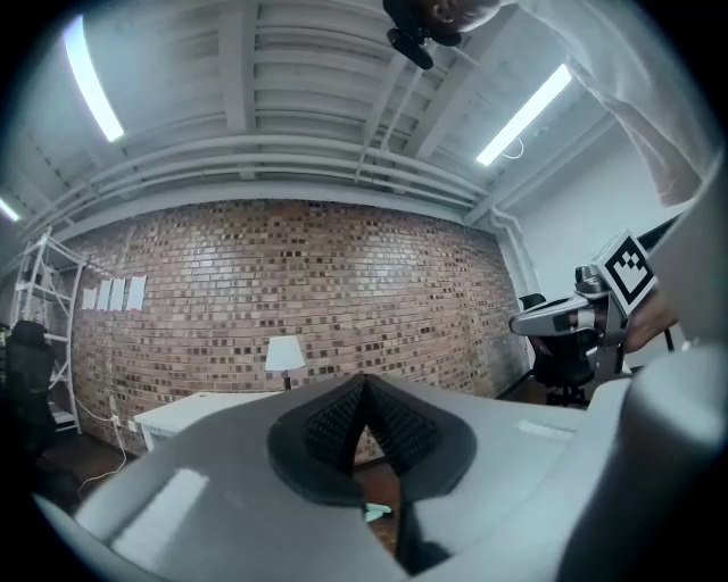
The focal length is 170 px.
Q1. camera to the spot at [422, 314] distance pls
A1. About 1.52 m

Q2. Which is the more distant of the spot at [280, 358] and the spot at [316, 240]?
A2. The spot at [316, 240]

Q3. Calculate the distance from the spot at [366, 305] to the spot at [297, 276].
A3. About 0.59 m

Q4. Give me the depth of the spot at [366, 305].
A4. About 1.38 m

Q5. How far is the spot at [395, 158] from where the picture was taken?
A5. About 1.35 m

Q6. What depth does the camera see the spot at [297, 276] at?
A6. About 1.28 m

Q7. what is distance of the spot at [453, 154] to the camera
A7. About 1.66 m

